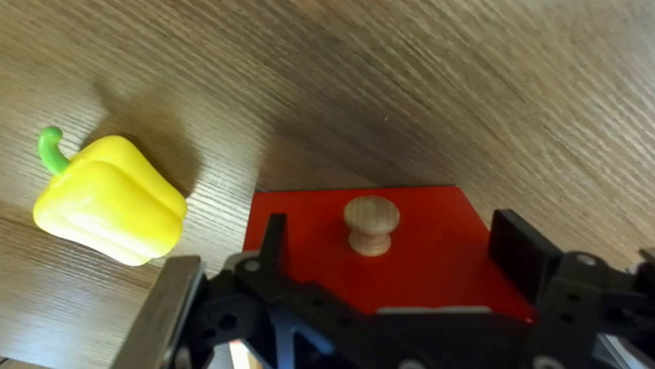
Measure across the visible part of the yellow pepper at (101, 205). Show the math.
Actual size ≈ 5.3 cm
Endpoints: (85, 245), (128, 140)
Apparent size = sqrt((128 - 85)^2 + (245 - 140)^2) = 113 px
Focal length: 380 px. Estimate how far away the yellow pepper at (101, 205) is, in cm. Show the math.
Distance from the camera = focal length * actual size / apparent size = 380 * 5.3 / 113 = 17.8 cm
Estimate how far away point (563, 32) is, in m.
0.166
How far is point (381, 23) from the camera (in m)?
0.161
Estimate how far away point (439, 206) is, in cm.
19.9
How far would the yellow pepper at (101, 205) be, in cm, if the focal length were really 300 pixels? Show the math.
Distance from the camera = focal length * actual size / apparent size = 300 * 5.3 / 113 = 14.1 cm
